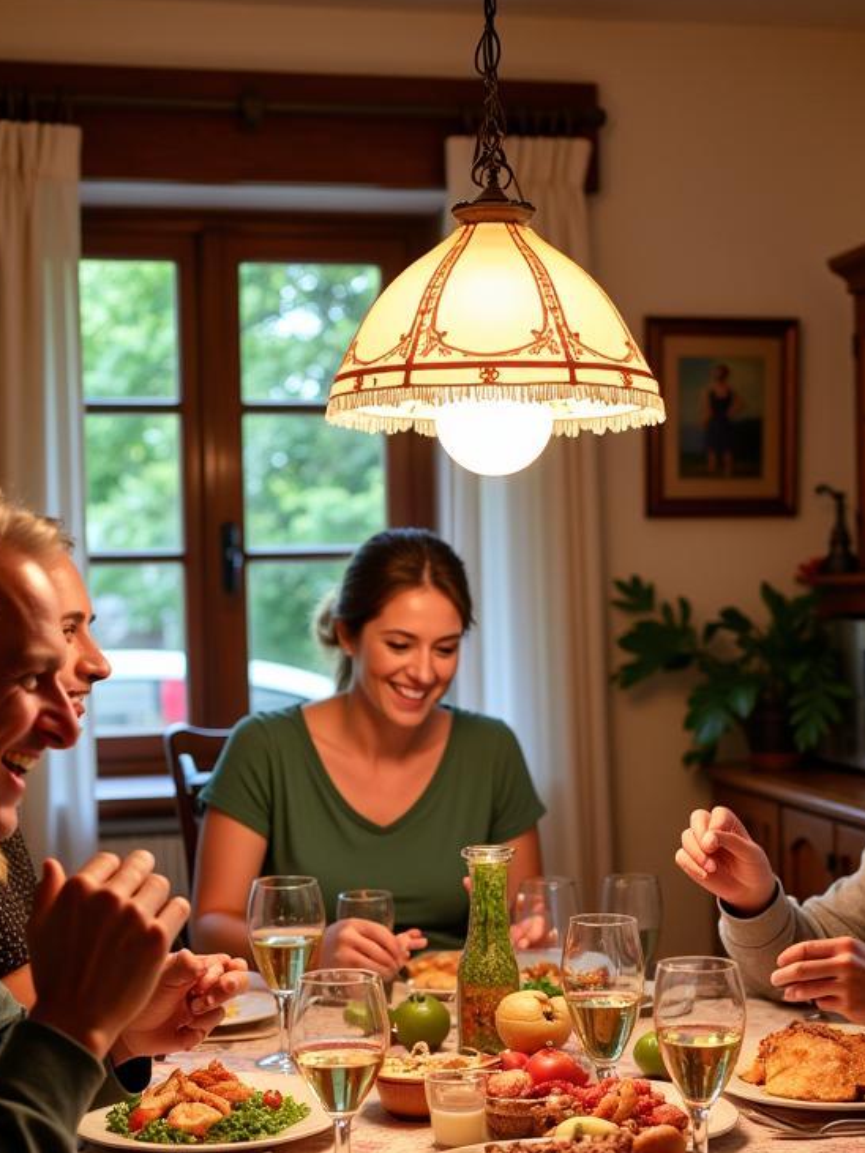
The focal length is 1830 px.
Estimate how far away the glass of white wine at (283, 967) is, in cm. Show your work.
Edge pixels: (284, 876), (284, 1071)
Actual size ~ 22.7 cm
Size in pixels = 1071 - 876 = 195 px
Distance from the camera = focal length * actual size / size in pixels = 1830 * 22.7 / 195 = 213.0 cm
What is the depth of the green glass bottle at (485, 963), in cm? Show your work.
Edge pixels: (489, 845), (487, 1054)
Actual size ~ 24.6 cm
Size in pixels = sqrt((489 - 487)**2 + (1054 - 845)**2) = 209 px
Distance from the camera = focal length * actual size / size in pixels = 1830 * 24.6 / 209 = 215.4 cm
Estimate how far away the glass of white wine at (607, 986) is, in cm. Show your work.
Edge pixels: (599, 913), (608, 1076)
Actual size ~ 16.5 cm
Size in pixels = sqrt((608 - 599)**2 + (1076 - 913)**2) = 163 px
Distance from the camera = focal length * actual size / size in pixels = 1830 * 16.5 / 163 = 185.2 cm
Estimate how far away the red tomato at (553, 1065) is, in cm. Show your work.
Edge pixels: (525, 1068), (586, 1070)
Actual size ~ 6.2 cm
Size in pixels = sqrt((586 - 525)**2 + (1070 - 1068)**2) = 61 px
Distance from the camera = focal length * actual size / size in pixels = 1830 * 6.2 / 61 = 186.0 cm
